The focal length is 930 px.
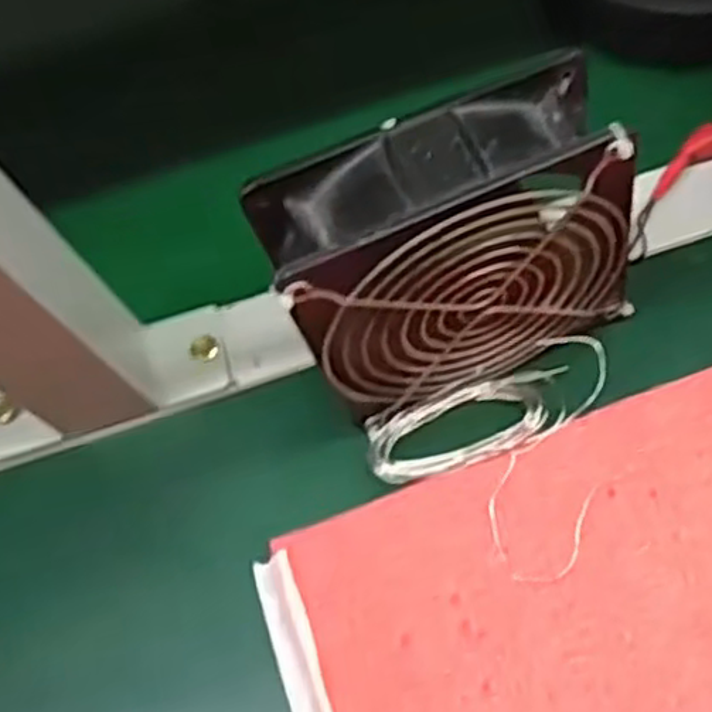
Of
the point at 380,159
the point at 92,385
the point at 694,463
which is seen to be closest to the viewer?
the point at 380,159

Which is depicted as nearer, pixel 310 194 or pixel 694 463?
pixel 310 194

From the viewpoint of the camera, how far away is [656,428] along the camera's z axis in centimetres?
33.9

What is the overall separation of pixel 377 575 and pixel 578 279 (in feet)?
0.423

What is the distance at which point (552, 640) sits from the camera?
12.58 inches

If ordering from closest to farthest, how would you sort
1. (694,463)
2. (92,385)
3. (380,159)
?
(380,159)
(694,463)
(92,385)

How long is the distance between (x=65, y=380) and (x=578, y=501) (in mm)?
192

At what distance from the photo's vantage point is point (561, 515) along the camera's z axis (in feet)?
1.098

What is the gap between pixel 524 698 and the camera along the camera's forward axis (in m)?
0.314

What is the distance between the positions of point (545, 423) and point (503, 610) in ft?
0.233

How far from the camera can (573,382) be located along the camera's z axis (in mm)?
355

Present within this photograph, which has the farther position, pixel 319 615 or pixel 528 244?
pixel 319 615

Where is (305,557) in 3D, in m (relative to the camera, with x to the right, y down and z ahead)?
(-0.017, 0.073, 0.350)

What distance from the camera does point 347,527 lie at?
13.81 inches

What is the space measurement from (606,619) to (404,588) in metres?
0.072

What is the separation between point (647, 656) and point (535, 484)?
2.79 inches

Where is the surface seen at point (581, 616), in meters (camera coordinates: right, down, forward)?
(0.079, 0.091, 0.320)

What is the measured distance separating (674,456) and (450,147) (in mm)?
144

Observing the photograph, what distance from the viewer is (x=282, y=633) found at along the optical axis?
346 mm

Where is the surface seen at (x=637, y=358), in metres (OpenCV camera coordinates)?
(0.118, 0.001, 0.376)

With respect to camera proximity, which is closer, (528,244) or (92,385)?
(528,244)

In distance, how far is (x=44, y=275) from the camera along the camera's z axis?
0.329 meters

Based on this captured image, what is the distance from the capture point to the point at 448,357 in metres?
0.341
